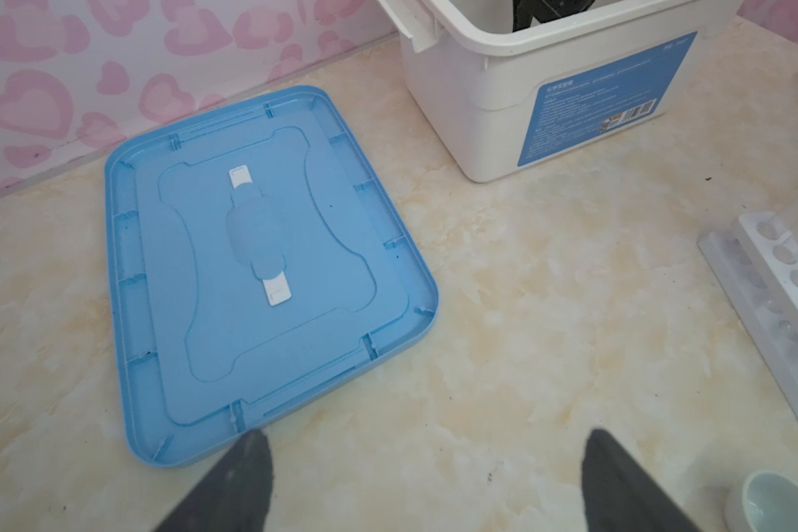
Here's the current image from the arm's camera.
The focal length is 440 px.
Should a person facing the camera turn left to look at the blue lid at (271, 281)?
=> No
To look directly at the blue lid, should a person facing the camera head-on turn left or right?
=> Right
